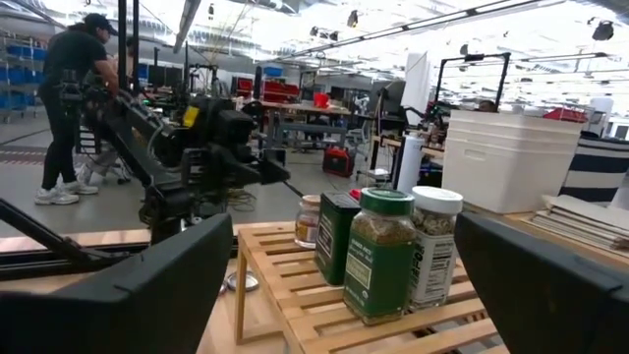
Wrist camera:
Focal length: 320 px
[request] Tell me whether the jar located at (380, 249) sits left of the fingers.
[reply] No
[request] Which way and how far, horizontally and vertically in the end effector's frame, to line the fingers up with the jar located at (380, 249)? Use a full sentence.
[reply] The alignment correction needed for the jar located at (380, 249) in gripper coordinates is 41 mm right and 84 mm down.
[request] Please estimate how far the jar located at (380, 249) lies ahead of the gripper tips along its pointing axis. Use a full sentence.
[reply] Counting only the direction the gripper points, the jar located at (380, 249) is ahead of the jaw tips by 117 mm.
